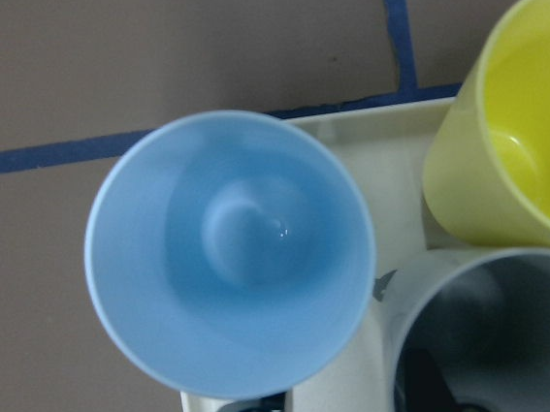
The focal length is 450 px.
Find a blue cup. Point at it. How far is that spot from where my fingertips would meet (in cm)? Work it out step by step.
Where the fingertips would meet: at (348, 376), depth ≈ 16.0 cm
Blue cup: at (229, 246), depth ≈ 19.9 cm
Forward = object depth - fingertip depth = 19.9 - 16.0 = 3.9 cm
Right of the fingertips ≈ -4.9 cm
Down from the fingertips ≈ -4.3 cm
Straight-line distance = sqrt(forward^2 + right^2 + down^2) = sqrt(3.9^2 + (-4.9)^2 + (-4.3)^2) = 7.6 cm
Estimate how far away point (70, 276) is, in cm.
20.5
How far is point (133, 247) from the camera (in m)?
0.14
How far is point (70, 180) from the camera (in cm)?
20.4
